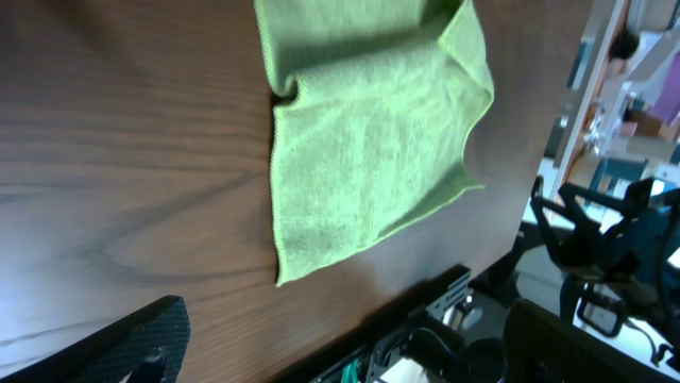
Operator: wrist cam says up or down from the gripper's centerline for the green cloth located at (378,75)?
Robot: up
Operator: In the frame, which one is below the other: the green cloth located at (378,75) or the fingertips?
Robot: the fingertips
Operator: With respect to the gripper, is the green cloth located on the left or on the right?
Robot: right
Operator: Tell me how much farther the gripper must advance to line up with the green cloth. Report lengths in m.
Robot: 0.182
